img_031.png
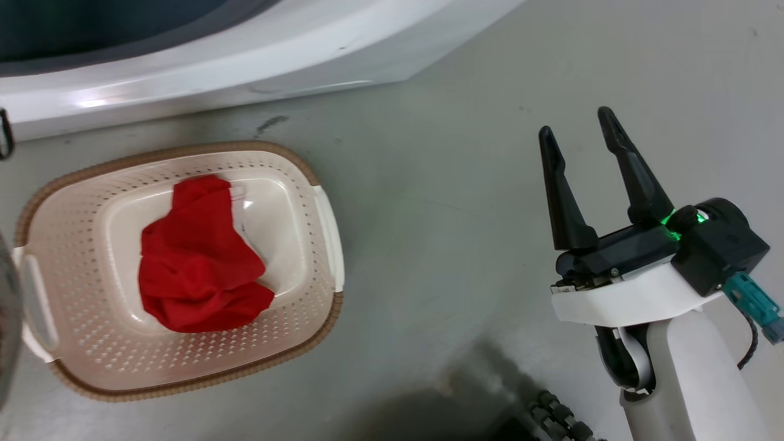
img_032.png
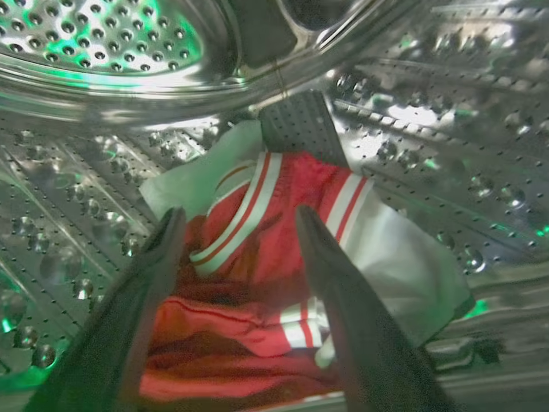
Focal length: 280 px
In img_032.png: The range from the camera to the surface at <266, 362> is thirteen centimetres.
